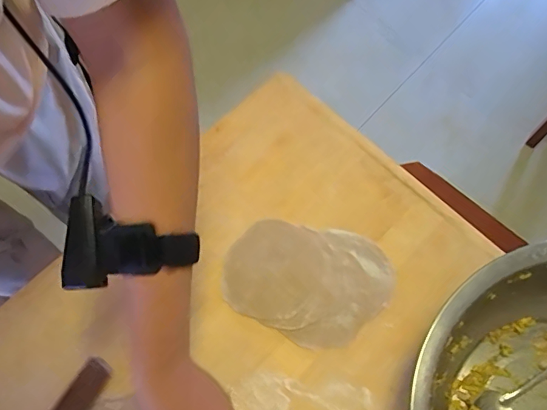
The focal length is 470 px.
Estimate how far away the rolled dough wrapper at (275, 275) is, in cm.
47.5
